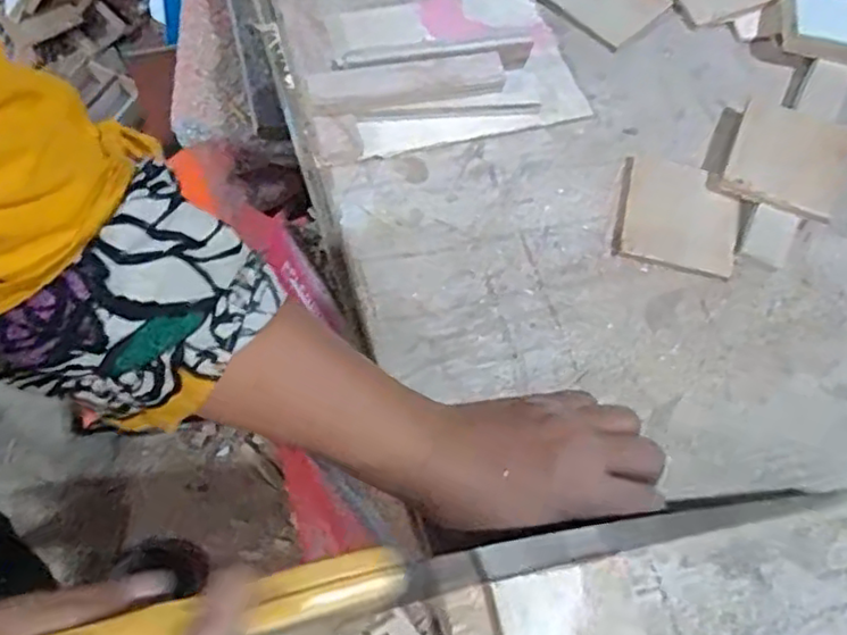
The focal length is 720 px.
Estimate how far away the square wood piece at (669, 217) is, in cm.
48.6
